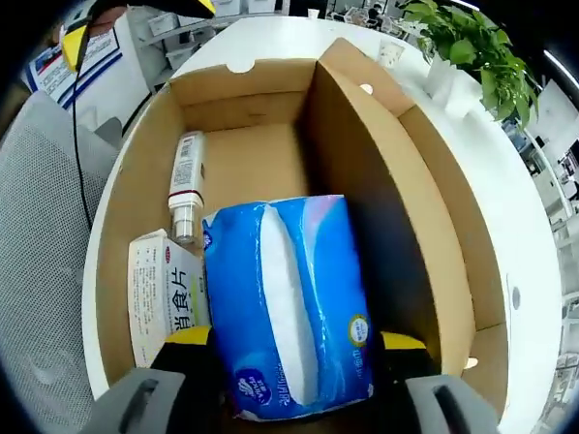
closest between the spot at (327, 169) and the spot at (133, 188)	the spot at (133, 188)
closest between the spot at (229, 348) and the spot at (279, 142)	the spot at (229, 348)
estimated depth of the spot at (225, 256)	103 mm
3D distance between the spot at (327, 169) and the spot at (243, 270)	115 mm
the spot at (321, 265) depth from viewpoint	103 mm
dist the spot at (225, 256) to the spot at (321, 265)	51 mm
estimated depth of the spot at (243, 270)	98 mm
direct distance the spot at (133, 188)–the spot at (229, 348)	116 mm
